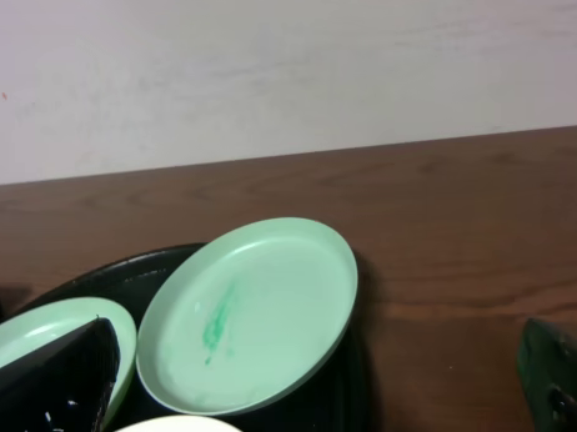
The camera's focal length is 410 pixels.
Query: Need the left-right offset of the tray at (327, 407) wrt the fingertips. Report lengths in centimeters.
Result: right by 1.0 cm
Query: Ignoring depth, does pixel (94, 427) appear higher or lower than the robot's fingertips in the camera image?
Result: lower
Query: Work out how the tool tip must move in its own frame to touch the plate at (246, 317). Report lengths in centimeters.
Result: left by 5.2 cm / down by 14.3 cm / forward by 18.3 cm
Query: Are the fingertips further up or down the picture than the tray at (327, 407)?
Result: up
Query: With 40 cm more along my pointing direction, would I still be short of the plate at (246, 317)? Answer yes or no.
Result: no
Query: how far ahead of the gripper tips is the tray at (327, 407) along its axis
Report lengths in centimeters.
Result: 10.7 cm
